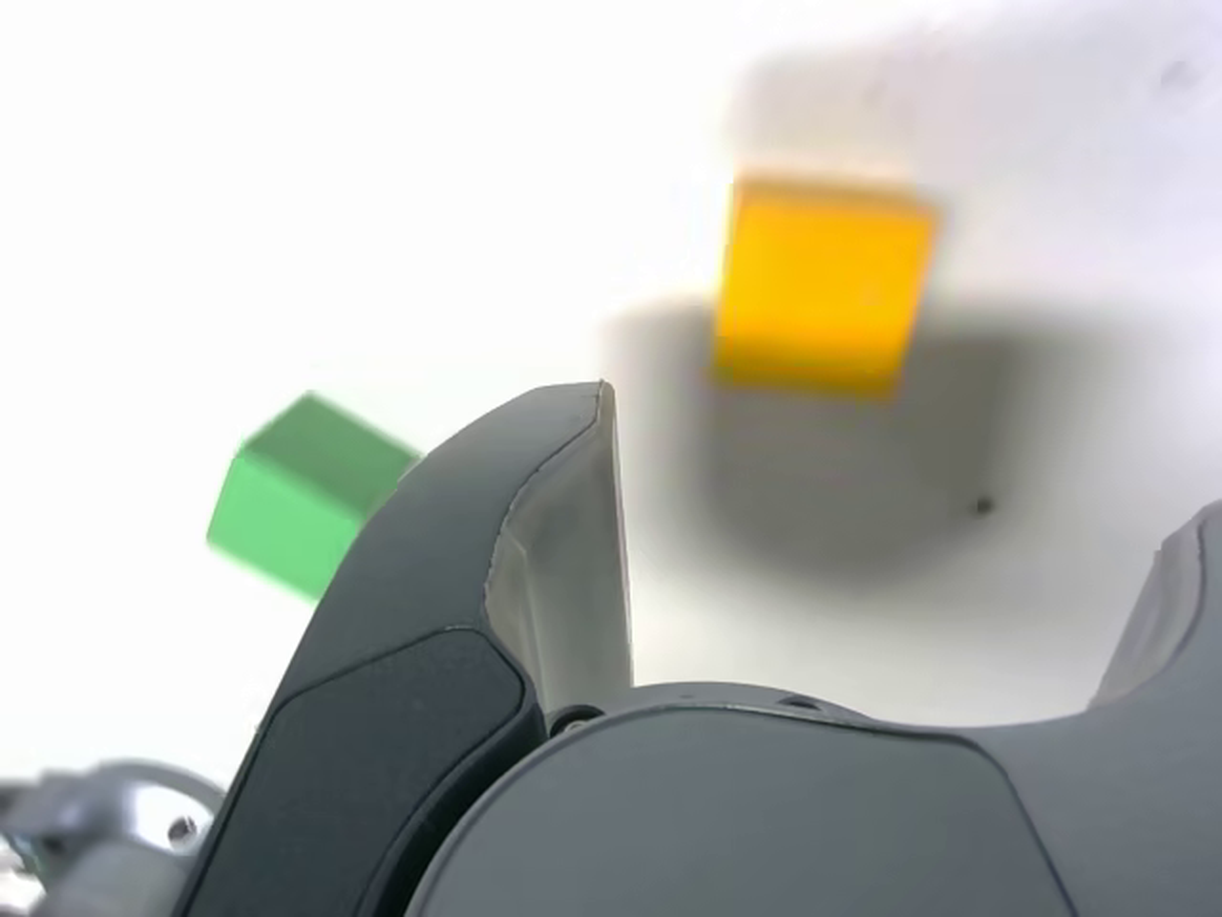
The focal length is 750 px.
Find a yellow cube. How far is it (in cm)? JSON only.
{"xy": [827, 285], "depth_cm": 15.5}
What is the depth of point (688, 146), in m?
0.18
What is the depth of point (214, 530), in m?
0.21
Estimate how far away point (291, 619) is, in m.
0.28
